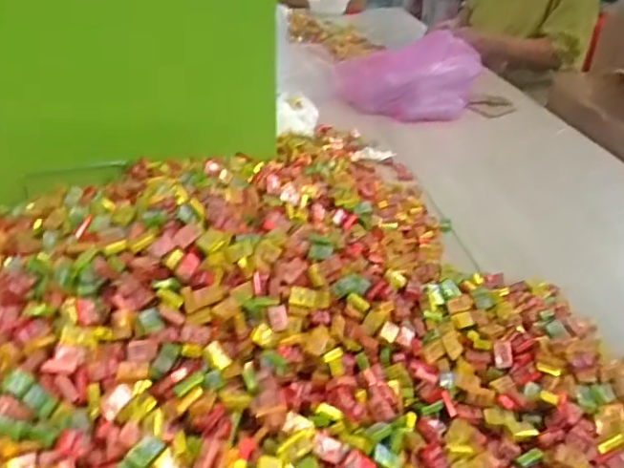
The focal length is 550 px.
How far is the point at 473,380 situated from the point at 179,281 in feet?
1.02

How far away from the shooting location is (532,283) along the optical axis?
2.503ft

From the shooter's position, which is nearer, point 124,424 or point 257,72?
point 124,424

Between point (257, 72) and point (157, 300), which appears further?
point (257, 72)

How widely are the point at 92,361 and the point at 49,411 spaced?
0.179 ft

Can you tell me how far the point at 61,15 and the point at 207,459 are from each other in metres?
0.74

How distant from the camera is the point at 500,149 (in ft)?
3.98

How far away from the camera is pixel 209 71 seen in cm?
92.4

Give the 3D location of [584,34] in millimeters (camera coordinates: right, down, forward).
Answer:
(933, -683, 1886)

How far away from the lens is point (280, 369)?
51.7 cm

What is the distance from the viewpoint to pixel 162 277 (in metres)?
0.55

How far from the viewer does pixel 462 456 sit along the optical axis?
18.88 inches

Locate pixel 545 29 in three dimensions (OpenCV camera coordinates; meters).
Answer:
(0.807, -0.709, 1.904)

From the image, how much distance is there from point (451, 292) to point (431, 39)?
3.207 feet

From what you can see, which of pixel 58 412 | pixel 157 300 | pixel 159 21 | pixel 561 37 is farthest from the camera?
pixel 561 37

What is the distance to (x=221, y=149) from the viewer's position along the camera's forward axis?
962 millimetres

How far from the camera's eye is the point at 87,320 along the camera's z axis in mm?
504

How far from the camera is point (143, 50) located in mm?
911

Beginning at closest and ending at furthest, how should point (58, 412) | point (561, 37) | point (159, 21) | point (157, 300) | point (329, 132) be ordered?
point (58, 412) < point (157, 300) < point (159, 21) < point (329, 132) < point (561, 37)

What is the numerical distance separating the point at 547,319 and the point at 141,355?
0.47 m

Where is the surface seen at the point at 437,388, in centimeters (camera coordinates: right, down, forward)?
(12.3, 15.2, 54.2)

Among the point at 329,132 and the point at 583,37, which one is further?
the point at 583,37
